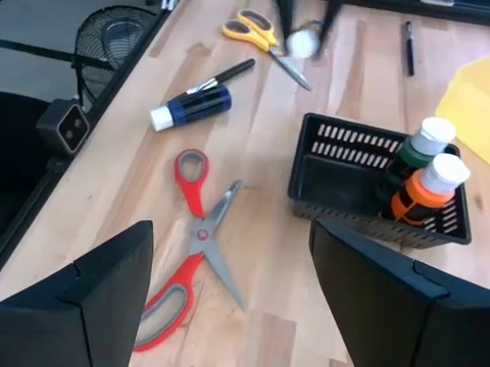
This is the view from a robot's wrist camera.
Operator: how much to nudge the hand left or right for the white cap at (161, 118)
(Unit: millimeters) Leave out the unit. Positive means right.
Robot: -64
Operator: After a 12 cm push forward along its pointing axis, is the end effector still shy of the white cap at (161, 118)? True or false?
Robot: True
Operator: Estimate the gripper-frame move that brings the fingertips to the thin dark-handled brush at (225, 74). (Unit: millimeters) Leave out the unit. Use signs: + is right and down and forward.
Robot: (12, -33, 379)
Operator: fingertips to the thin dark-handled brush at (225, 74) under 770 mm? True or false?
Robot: True
